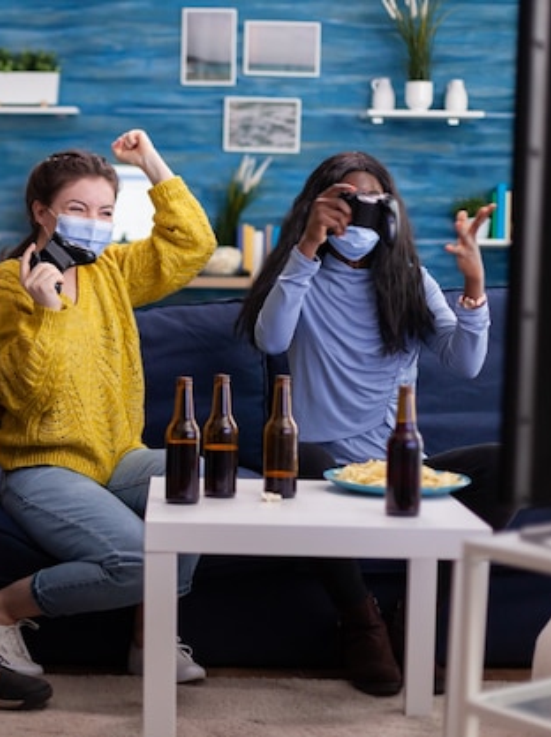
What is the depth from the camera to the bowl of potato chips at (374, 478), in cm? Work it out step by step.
Edge pixels: (323, 477), (470, 479)
True size across the view ≈ 25.8 cm
Size in pixels = sqrt((470 - 323)^2 + (479 - 477)^2) = 147 px
Focal length ≈ 1400 px
Depth = focal length * true size / size in pixels = 1400 * 25.8 / 147 = 245.7 cm
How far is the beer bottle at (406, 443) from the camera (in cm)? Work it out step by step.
Edge pixels: (406, 385), (403, 517)
True size across the view ≈ 21.8 cm
Size in pixels = sqrt((406 - 403)^2 + (517 - 385)^2) = 132 px
Depth = focal length * true size / size in pixels = 1400 * 21.8 / 132 = 231.2 cm
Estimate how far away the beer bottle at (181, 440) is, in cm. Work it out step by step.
Edge pixels: (184, 376), (182, 504)
True size across the view ≈ 22.0 cm
Size in pixels = sqrt((184 - 182)^2 + (504 - 376)^2) = 128 px
Depth = focal length * true size / size in pixels = 1400 * 22.0 / 128 = 240.6 cm
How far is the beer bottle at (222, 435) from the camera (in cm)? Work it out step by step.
Edge pixels: (220, 373), (220, 498)
True size across the view ≈ 21.9 cm
Size in pixels = 498 - 373 = 125 px
Depth = focal length * true size / size in pixels = 1400 * 21.9 / 125 = 245.3 cm
